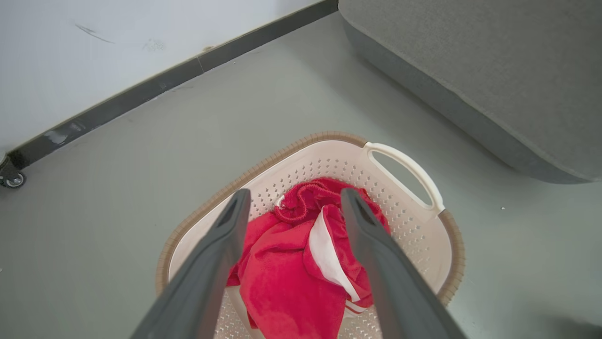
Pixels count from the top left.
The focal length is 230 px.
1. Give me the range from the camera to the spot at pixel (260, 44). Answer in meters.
The camera is 0.650 meters from the spot at pixel (260, 44).
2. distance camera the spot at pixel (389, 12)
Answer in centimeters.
40.1 centimeters or so.
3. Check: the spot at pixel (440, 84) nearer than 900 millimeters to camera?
yes
